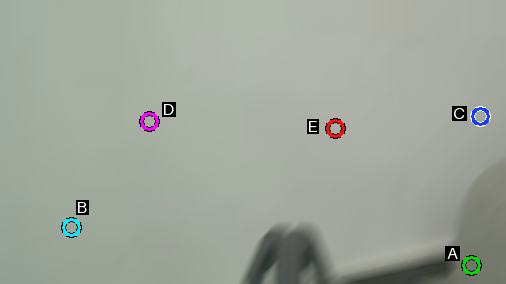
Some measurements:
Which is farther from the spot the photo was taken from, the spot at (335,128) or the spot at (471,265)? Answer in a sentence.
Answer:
Of the spot at (335,128) and the spot at (471,265), the camera is farther from the spot at (335,128).
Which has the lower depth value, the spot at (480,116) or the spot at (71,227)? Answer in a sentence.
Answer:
The spot at (480,116) and the spot at (71,227) differ in depth, and the closer of them is the spot at (480,116).
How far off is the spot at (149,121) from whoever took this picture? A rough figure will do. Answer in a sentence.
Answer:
The distance from the camera to the spot at (149,121) is 0.72 metres.
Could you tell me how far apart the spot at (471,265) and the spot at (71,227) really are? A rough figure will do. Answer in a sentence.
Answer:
Measured point to point, the spot at (471,265) and the spot at (71,227) are 0.71 metres apart.
